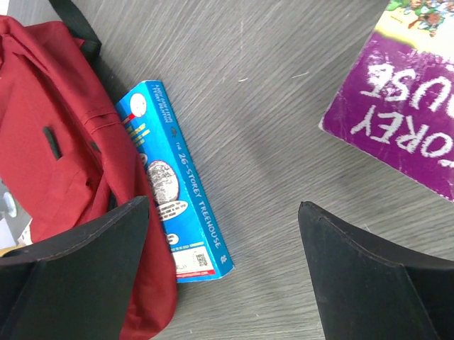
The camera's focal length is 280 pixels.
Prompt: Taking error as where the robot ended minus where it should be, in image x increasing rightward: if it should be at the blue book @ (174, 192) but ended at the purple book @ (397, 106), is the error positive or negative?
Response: Positive.

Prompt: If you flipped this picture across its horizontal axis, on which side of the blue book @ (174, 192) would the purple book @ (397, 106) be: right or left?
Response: Right.

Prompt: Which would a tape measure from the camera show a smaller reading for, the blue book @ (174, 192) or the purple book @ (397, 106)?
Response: The purple book.

